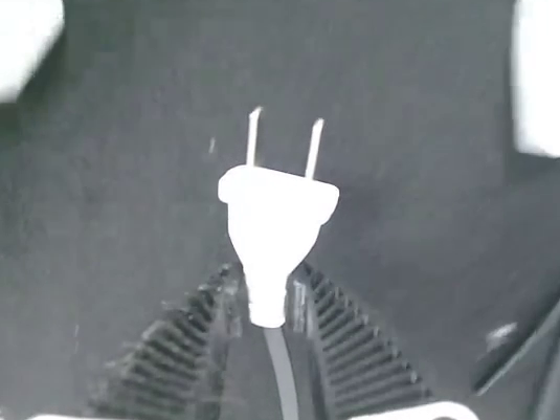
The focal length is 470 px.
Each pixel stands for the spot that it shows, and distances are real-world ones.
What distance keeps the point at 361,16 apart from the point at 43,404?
16.5cm

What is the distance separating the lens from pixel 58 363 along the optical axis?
164 millimetres

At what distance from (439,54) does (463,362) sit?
0.11 m

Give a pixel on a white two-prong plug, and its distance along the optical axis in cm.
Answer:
(276, 204), 12.2 cm

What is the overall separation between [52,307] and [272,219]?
3.35 inches

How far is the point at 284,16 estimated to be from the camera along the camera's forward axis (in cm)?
13.7

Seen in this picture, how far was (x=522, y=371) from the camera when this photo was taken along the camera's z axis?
0.606 ft

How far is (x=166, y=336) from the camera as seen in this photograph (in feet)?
0.32

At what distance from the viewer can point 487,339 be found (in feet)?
0.59

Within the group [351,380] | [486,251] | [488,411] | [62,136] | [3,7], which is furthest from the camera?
[488,411]

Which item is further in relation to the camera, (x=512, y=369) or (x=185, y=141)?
(x=512, y=369)

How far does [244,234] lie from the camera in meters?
0.12

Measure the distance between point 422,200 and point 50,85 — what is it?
119 millimetres

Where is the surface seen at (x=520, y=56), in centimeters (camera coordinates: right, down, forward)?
(7.1, -4.6, 14.0)

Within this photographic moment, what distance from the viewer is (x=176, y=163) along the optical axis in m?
0.15

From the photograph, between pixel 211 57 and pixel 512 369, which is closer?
pixel 211 57

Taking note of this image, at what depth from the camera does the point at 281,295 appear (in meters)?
0.13

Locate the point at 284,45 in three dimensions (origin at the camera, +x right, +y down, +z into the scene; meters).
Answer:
(0.001, -0.048, 0.139)
